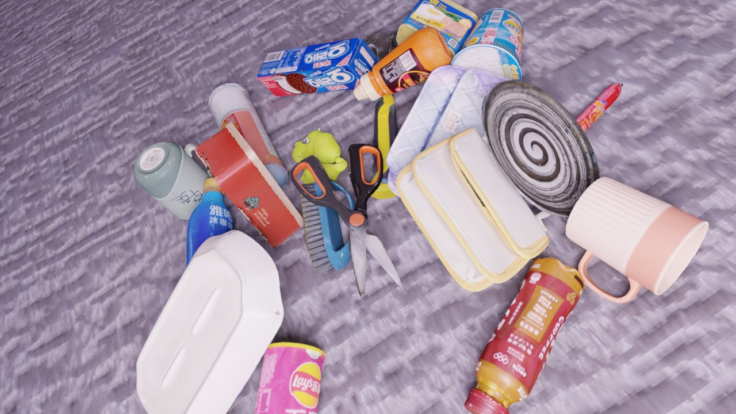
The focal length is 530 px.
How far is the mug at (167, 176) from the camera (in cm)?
81.2
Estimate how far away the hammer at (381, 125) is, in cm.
79.6
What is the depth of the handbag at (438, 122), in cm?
68.3
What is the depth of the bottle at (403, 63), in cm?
75.5
